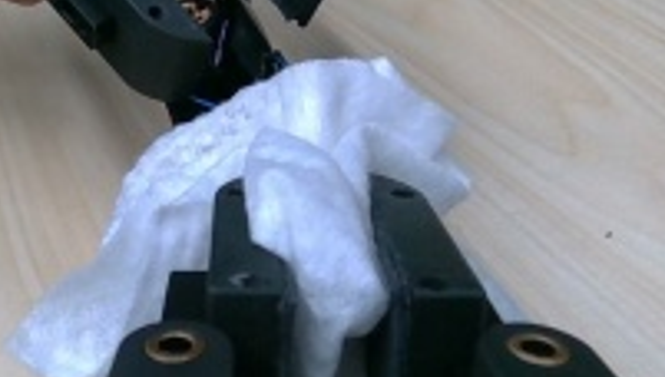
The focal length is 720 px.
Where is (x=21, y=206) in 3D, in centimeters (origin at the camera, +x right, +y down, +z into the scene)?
(-10.5, 0.6, 23.3)

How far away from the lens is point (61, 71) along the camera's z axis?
0.28 meters

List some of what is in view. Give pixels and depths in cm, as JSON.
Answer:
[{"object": "car", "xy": [220, 8], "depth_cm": 17.2}, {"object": "wipe", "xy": [286, 180], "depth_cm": 8.7}]

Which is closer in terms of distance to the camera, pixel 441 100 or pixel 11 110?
pixel 441 100

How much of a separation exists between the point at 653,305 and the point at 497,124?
2.78 inches

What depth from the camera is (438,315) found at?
0.240 feet

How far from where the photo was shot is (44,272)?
212mm

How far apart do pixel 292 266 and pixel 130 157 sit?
0.17 meters

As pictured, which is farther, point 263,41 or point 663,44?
point 663,44

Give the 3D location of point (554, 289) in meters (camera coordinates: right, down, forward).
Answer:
(0.054, 0.025, 0.187)

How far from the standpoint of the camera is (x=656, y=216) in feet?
0.65

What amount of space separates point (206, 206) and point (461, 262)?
0.110 feet

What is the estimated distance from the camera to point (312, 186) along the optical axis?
87 mm

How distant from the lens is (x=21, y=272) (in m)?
0.21

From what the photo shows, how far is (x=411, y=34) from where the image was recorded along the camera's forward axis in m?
0.26

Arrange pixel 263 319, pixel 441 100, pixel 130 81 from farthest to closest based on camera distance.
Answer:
pixel 441 100
pixel 130 81
pixel 263 319

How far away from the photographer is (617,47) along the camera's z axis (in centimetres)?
24.1
